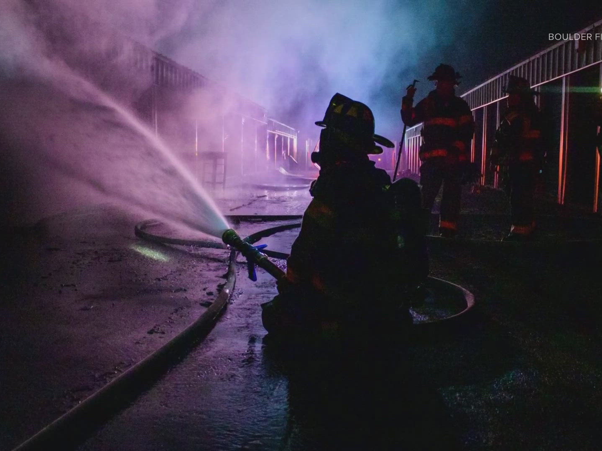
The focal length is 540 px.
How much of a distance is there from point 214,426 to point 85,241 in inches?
208

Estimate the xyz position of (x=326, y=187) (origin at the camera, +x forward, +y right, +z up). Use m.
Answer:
(2.51, 0.12, 0.17)

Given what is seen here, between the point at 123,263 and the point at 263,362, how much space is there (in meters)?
3.05

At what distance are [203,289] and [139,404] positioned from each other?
2137 millimetres

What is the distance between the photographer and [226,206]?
37.5ft

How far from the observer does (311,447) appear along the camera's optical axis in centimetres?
201

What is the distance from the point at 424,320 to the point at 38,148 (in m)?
7.50

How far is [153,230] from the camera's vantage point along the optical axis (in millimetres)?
7700

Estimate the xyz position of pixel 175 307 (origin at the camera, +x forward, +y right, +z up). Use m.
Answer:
(3.89, -0.89, -0.58)

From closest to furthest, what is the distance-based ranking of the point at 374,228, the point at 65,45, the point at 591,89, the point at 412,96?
the point at 374,228 → the point at 412,96 → the point at 65,45 → the point at 591,89

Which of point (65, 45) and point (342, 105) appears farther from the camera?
point (65, 45)

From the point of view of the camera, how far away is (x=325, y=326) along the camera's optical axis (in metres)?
2.59

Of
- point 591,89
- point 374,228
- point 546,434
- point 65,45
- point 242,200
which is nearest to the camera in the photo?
point 546,434

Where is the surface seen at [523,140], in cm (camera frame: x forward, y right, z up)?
(661, 273, 105)

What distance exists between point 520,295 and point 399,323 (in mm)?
2073

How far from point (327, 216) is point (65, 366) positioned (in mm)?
1501

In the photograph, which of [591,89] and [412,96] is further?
[591,89]

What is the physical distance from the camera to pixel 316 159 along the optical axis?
2720 mm

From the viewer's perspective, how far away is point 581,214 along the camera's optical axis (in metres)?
10.2

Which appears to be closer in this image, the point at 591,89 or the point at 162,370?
the point at 162,370

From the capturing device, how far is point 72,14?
8.95m

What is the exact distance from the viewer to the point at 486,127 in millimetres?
18360

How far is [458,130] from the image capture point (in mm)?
6648
